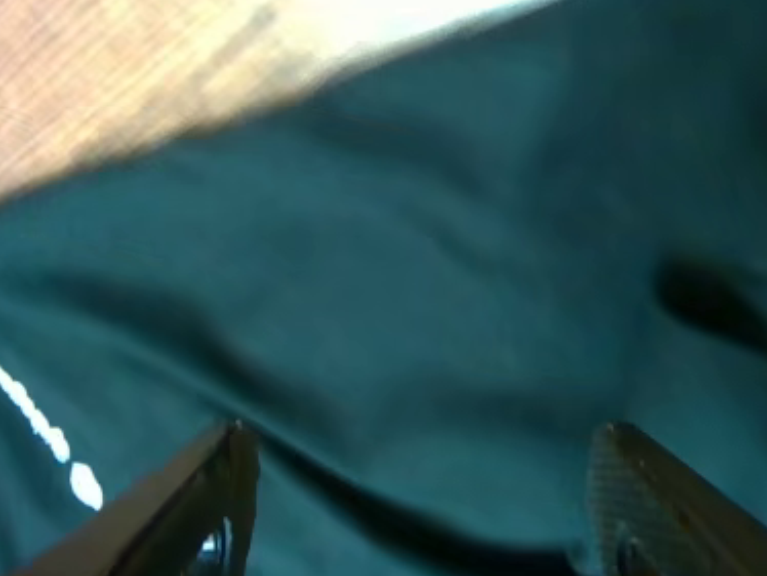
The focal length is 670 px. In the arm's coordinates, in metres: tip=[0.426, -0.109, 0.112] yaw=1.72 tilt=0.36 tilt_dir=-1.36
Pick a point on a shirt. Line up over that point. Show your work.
Shirt: pixel (489, 214)
Going straight down, the gripper lands at: (563, 169)
Offset right in the picture ≈ -0.021 m
Offset up in the picture ≈ -0.018 m
Picture right, in the arm's axes = (cos(yaw), sin(yaw)) = (cos(1.72), sin(1.72)) = (-0.149, 0.989)
Picture up, in the arm's axes = (-sin(yaw), cos(yaw)) = (-0.989, -0.149)
Move = offset right × picture right + offset up × picture up = -0.021 × (-0.149, 0.989) + (-0.018) × (-0.989, -0.149) = (0.021, -0.018) m
New position = tip + move = (0.426, -0.109) + (0.021, -0.018) = (0.447, -0.127) m
Distance to move = √(0.021² + (-0.018)²) = 0.028 m
Lined up before the move (within 0.02 m)? 0.028 ≥ 0.02, so no
